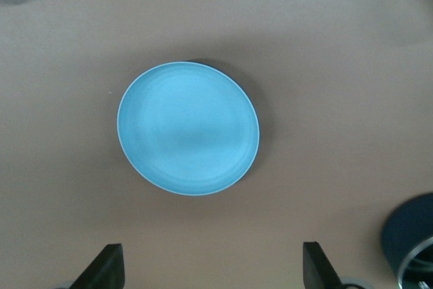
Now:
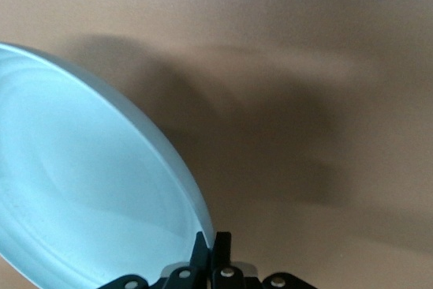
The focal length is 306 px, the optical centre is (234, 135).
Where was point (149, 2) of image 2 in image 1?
[153, 47]
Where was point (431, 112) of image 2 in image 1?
[280, 62]
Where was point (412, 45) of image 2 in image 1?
[266, 40]
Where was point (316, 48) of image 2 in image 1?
[234, 49]
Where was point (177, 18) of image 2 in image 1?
[169, 51]
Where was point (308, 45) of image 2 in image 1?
[231, 49]
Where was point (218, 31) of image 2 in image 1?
[191, 52]
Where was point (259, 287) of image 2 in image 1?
on the gripper
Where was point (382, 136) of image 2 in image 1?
[268, 77]
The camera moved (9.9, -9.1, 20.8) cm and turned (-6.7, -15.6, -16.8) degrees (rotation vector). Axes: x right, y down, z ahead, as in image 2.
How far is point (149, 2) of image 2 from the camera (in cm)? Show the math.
In image 1: (153, 47)
Lens distortion: small
With the camera's turn undone = (153, 47) rotated by (6.7, 15.6, 16.8) degrees = (270, 1)
Parallax in x = 270 - 149 = 121 px
Pixels from centre = 270 - 234 = 36 px
Depth = (focal length · move right - pixels from centre · move ahead) / parallax = (306 · 9.9 - 36 · 20.8) / 121 = (3029.4 - 748.8) / 121 = 2280.6 / 121 = 18.8 cm
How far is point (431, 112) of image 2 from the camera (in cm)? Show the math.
In image 1: (280, 62)
Lens distortion: small
With the camera's turn undone = (280, 62) rotated by (6.7, 15.6, 16.8) degrees = (402, 46)
Parallax in y = 46 - 112 = -66 px
Pixels from centre = 46 - 135 = -89 px
Depth = (focal length · move down - pixels from centre · move ahead) / parallax = (306 · (-9.1) - (-89) · 20.8) / (-66) = (-2784.6 - (-1851.2)) / (-66) = -933.4 / (-66) = 14.1 cm
